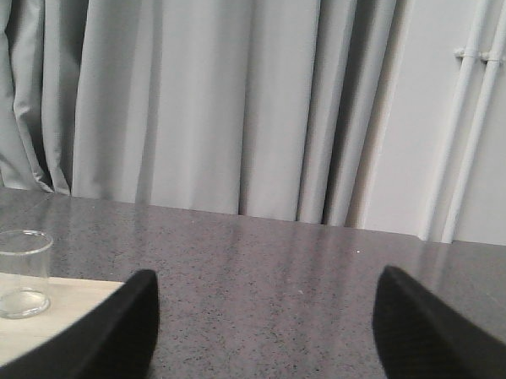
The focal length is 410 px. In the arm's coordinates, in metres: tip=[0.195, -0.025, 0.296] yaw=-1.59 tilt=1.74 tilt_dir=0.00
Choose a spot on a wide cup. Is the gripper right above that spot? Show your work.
Wide cup: pixel (25, 248)
Where the gripper would land: below the picture
Gap right in the picture: about -0.204 m
Gap up in the picture: about 0.233 m
Picture right, in the arm's axes = (cos(yaw), sin(yaw)) = (cos(-1.59), sin(-1.59)) = (-0.019, -1.000)
Picture up, in the arm's axes = (-sin(yaw), cos(yaw)) = (1.000, -0.019)
Move = gap right * picture right + gap up * picture up = -0.204 * (-0.019, -1.000) + 0.233 * (1.000, -0.019) = (0.237, 0.200) m
New position = tip + move = (0.195, -0.025) + (0.237, 0.200) = (0.432, 0.175) m
Distance to move = sqrt(0.237^2 + 0.200^2) = 0.310 m
Lined up (within 0.02 m)? 0.310 >= 0.02, so no
